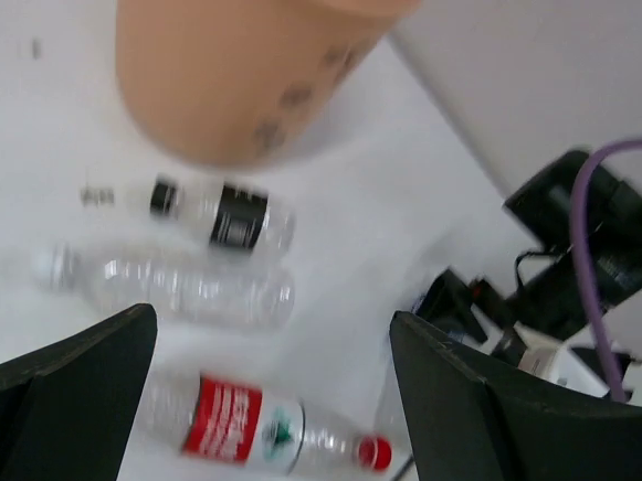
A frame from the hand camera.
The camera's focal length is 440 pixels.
Q1. In standard image coordinates, is the x value of the red label seen at column 223, row 429 greater than half the image width?
(a) no
(b) yes
A1. (a)

Q2. If this photo were flipped top to bottom, which half would the red label seen at column 223, row 429 appear in, right or left?
(a) right
(b) left
A2. (b)

